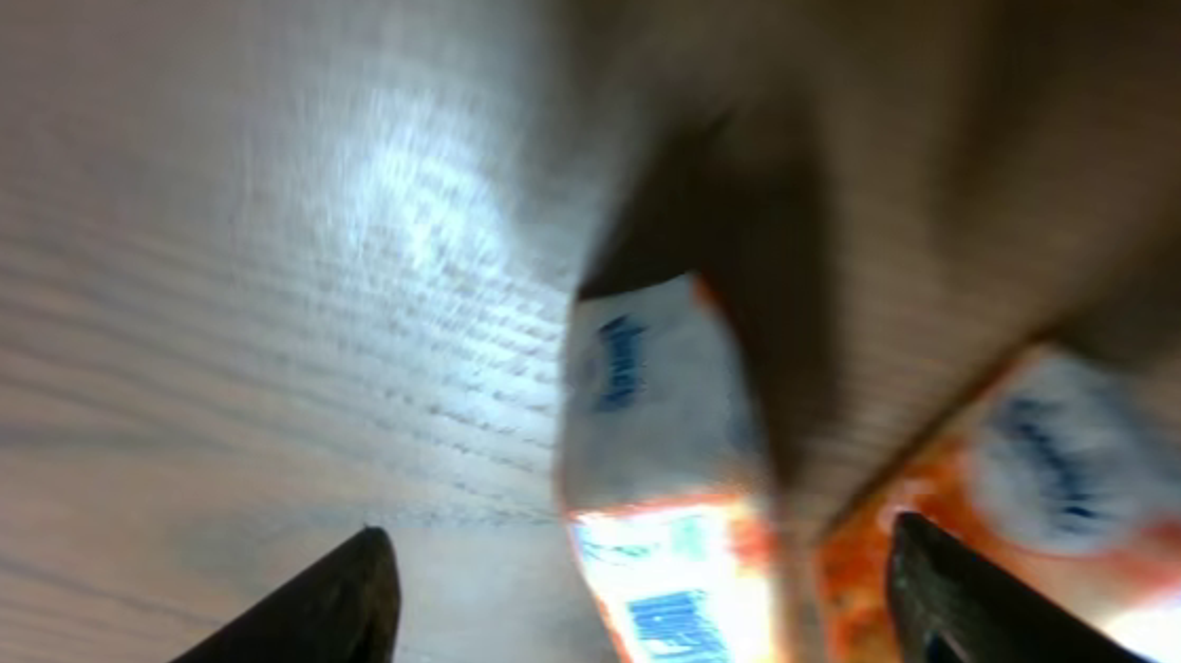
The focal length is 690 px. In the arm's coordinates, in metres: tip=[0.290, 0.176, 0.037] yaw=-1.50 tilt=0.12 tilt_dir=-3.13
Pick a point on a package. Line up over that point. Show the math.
Package: pixel (1044, 474)
Where the gripper would land: (626, 564)
Offset right in the image ≈ 0.071 m
Offset up in the image ≈ -0.002 m
Image right, in the arm's axes = (cos(yaw), sin(yaw)) = (cos(-1.50), sin(-1.50)) = (0.071, -0.997)
Image up, in the arm's axes = (-sin(yaw), cos(yaw)) = (0.997, 0.071)
Move = offset right × image right + offset up × image up = 0.071 × (0.071, -0.997) + (-0.002) × (0.997, 0.071) = (0.003, -0.071) m
New position = tip + move = (0.290, 0.176) + (0.003, -0.071) = (0.293, 0.105) m
Distance to move = √(0.003² + (-0.071)²) = 0.071 m
Lined up already (within 0.02 m)? 0.071 ≥ 0.02, so no
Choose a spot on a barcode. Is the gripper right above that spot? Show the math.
Barcode: pixel (679, 632)
Where the gripper would land: (626, 564)
Offset right in the image ≈ 0.008 m
Offset up in the image ≈ -0.015 m
Image right, in the arm's axes = (cos(yaw), sin(yaw)) = (cos(-1.50), sin(-1.50)) = (0.071, -0.997)
Image up, in the arm's axes = (-sin(yaw), cos(yaw)) = (0.997, 0.071)
Move = offset right × image right + offset up × image up = 0.008 × (0.071, -0.997) + (-0.015) × (0.997, 0.071) = (-0.014, -0.009) m
New position = tip + move = (0.290, 0.176) + (-0.014, -0.009) = (0.276, 0.167) m
Distance to move = √((-0.014)² + (-0.009)²) = 0.017 m
Lined up (within 0.02 m)? 0.017 < 0.02, so yes
